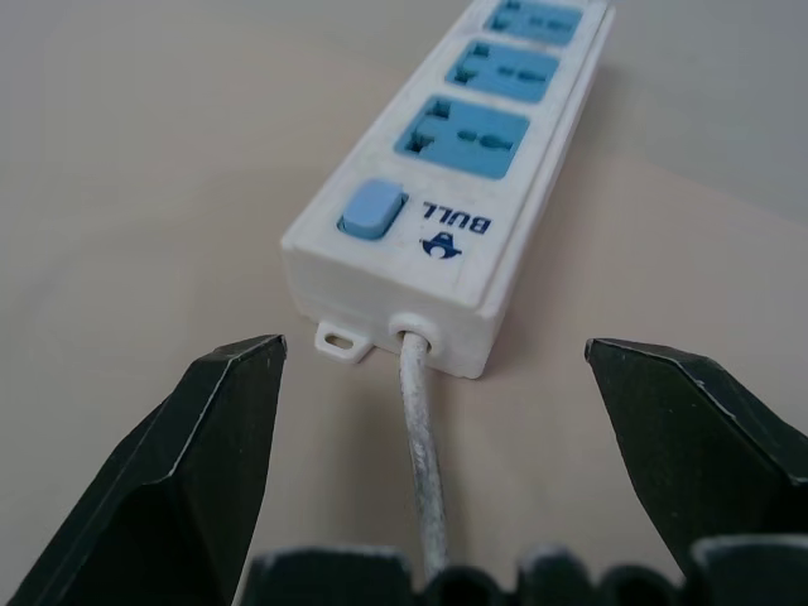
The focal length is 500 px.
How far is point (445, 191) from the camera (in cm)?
15.1
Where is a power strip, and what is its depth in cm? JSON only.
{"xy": [410, 240], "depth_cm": 13.9}
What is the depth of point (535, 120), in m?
0.17
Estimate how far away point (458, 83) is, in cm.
18.4
